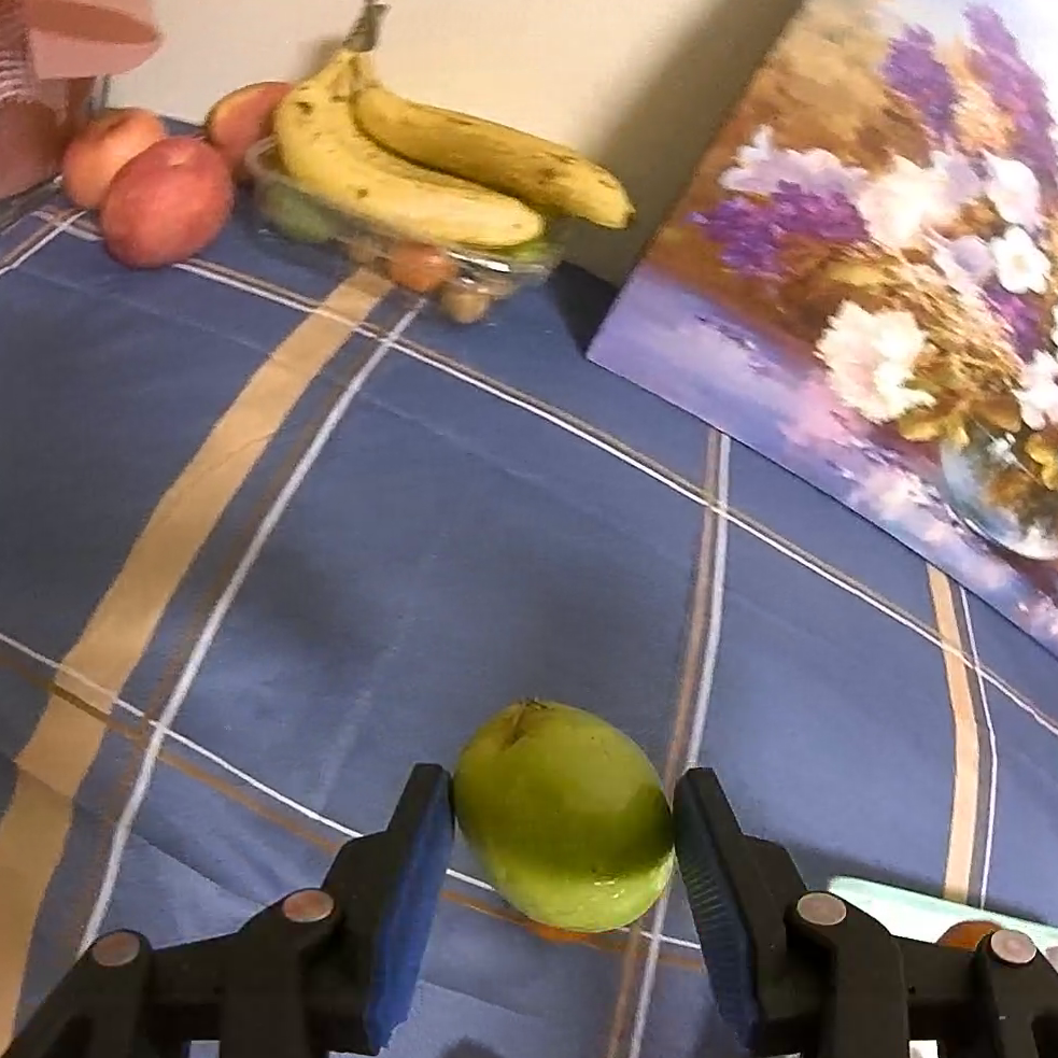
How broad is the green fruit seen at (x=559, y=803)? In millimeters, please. Just about 33 millimeters.
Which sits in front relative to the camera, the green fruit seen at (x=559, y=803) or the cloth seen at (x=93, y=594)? Should be the green fruit.
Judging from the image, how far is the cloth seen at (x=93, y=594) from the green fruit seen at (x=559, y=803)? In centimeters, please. I get 20.1 centimeters.
